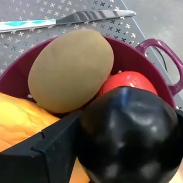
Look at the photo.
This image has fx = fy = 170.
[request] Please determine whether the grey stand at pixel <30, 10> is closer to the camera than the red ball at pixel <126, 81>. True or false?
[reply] false
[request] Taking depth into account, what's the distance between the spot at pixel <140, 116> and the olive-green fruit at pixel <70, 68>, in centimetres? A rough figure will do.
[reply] approximately 6 cm
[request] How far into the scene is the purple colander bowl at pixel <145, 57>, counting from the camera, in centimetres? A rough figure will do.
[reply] approximately 13 cm
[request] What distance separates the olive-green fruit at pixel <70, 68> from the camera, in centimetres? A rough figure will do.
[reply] approximately 11 cm
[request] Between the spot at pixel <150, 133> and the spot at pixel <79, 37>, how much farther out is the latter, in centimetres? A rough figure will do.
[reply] approximately 5 cm
